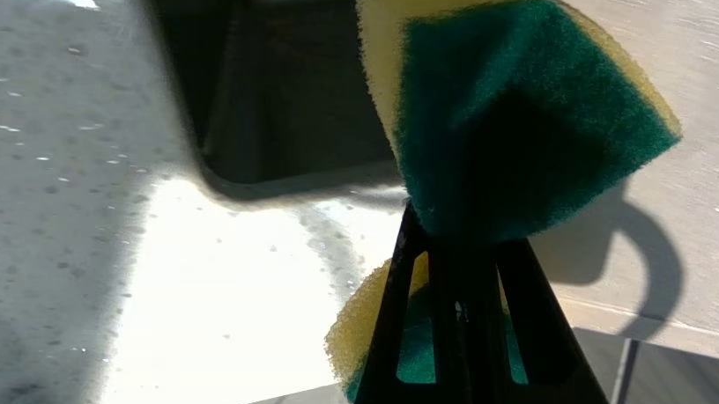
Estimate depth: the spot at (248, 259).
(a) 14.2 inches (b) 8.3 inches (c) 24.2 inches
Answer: b
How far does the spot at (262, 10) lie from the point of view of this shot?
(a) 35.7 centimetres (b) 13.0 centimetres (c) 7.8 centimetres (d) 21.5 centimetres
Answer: a
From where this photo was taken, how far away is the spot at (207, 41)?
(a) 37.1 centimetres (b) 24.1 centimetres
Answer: b
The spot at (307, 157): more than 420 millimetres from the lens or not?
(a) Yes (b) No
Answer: b
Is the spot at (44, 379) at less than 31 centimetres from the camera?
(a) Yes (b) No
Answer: a
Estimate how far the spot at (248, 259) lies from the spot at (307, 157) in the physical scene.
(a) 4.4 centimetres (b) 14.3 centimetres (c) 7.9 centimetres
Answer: a
